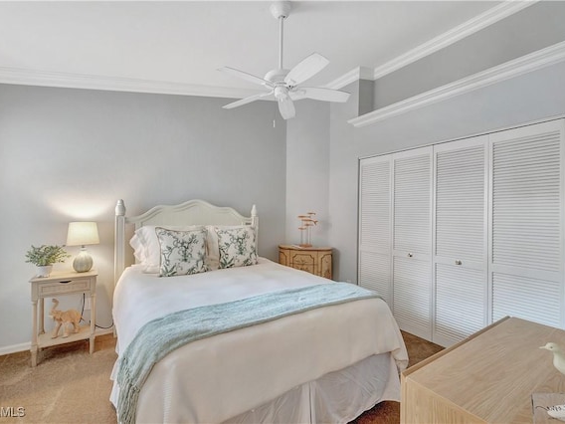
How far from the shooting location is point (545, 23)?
7.03ft

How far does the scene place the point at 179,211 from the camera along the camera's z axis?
10.9 ft

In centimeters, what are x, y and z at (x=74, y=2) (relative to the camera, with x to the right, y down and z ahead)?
(-142, -142, 197)

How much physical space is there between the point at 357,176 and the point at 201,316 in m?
2.52

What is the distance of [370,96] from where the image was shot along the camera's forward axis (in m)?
3.41

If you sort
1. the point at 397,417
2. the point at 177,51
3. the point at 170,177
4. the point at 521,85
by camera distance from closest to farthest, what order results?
the point at 397,417 → the point at 521,85 → the point at 177,51 → the point at 170,177

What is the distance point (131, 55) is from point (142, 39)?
0.32m

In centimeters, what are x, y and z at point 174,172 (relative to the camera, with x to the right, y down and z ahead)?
(-125, -46, 339)

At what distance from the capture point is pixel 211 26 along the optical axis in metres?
2.30

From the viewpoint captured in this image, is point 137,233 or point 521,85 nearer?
point 521,85

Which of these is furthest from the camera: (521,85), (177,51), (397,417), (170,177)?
(170,177)

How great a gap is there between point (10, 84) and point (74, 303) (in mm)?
2216

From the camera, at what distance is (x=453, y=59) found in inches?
106

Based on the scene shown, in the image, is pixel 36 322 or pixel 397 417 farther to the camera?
pixel 36 322

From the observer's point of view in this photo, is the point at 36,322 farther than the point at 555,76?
Yes

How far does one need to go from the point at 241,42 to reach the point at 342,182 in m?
1.94

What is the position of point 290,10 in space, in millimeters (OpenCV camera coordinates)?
(58, -1443, 2116)

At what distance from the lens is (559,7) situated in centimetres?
208

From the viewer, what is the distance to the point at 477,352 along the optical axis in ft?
3.71

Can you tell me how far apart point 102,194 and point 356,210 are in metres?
2.82

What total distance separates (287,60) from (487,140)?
6.13ft

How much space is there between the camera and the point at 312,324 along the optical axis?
1.63m

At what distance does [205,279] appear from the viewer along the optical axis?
96.7 inches
